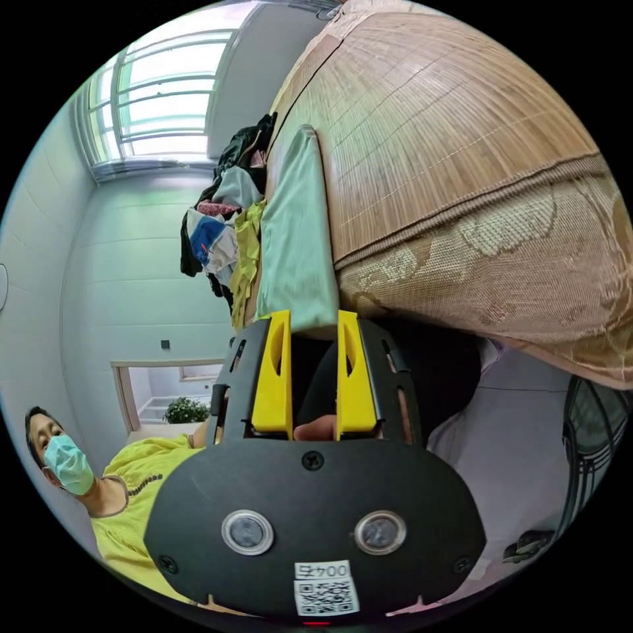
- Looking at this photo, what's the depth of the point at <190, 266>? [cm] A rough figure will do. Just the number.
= 101
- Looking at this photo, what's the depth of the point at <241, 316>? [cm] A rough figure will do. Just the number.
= 102
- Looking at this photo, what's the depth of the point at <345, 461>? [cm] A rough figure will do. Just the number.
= 4
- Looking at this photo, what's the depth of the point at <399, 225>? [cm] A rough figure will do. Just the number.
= 13
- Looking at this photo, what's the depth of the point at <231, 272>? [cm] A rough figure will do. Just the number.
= 98
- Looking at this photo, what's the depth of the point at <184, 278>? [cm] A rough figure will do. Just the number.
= 203
